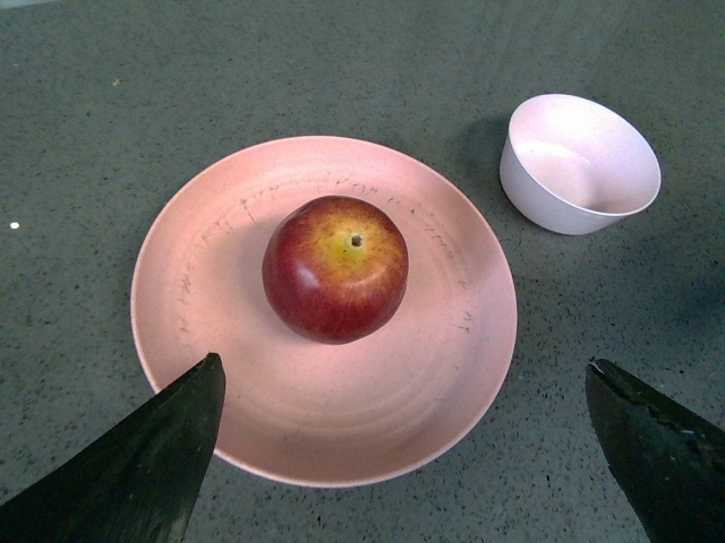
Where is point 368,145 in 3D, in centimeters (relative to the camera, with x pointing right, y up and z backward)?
(0.5, 9.4, -31.8)

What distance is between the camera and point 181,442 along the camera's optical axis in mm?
81

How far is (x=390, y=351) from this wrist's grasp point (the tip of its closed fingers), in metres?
0.173

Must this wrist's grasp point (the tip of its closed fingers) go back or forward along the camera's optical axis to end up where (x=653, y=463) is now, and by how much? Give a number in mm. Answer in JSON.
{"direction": "back", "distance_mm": 21}

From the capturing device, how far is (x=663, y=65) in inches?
19.01

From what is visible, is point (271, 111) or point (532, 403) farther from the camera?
point (271, 111)

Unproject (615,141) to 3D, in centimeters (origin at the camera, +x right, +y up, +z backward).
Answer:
(20.3, 10.9, -35.8)

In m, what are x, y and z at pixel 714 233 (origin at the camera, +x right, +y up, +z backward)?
(0.289, 0.037, -0.367)

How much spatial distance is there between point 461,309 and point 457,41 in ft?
1.007

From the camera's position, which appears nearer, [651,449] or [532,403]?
[651,449]

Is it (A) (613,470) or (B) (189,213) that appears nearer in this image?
(A) (613,470)

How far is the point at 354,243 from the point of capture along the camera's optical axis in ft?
0.733

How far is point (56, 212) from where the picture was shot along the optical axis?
28.9 cm

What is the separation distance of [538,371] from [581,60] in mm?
359

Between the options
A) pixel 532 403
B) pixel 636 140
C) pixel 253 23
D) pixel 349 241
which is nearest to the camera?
pixel 349 241

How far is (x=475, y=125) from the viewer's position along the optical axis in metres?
0.391

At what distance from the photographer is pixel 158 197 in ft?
1.011

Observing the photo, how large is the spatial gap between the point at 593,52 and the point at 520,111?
20.9cm

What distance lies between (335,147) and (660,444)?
279mm

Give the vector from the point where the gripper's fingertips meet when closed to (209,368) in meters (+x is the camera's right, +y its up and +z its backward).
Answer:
(-0.040, 0.003, 0.009)

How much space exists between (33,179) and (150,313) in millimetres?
146

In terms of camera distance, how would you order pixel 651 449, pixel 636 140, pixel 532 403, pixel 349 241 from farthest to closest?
pixel 636 140 > pixel 532 403 > pixel 349 241 > pixel 651 449

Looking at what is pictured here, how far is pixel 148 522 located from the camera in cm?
7.3

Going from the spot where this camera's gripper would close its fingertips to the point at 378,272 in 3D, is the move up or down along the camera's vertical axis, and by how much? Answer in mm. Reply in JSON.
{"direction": "up", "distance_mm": 24}

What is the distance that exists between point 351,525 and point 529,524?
0.309 feet

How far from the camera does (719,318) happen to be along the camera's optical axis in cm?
32.4

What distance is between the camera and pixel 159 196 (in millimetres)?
309
